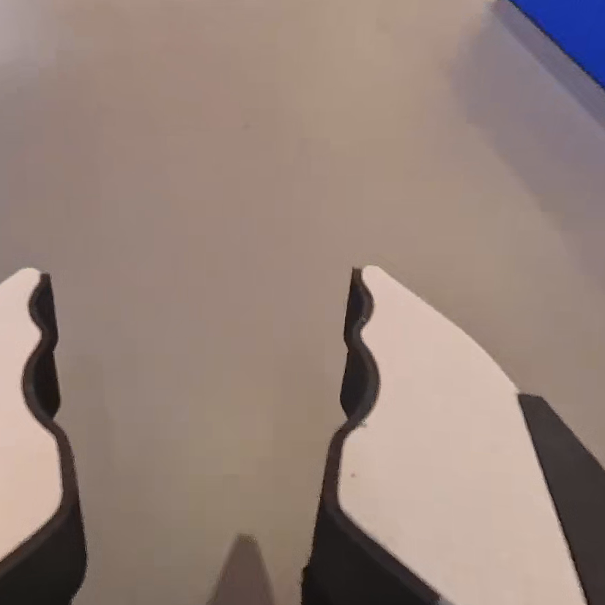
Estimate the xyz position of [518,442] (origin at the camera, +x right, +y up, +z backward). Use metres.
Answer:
(0.029, -0.019, -0.087)

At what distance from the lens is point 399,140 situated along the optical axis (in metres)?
0.339

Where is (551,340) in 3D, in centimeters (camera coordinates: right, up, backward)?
(10.2, -1.6, -26.9)

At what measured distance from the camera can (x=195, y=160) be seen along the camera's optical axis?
0.932 ft

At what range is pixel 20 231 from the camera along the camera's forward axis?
0.227 metres

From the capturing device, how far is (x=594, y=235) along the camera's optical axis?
326mm

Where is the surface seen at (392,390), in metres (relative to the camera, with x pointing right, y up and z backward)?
(0.013, -0.013, -0.093)

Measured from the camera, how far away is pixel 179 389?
203 mm

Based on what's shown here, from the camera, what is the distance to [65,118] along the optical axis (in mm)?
280

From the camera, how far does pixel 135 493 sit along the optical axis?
0.577 ft

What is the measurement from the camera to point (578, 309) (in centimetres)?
28.6

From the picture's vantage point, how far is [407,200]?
1.006 feet
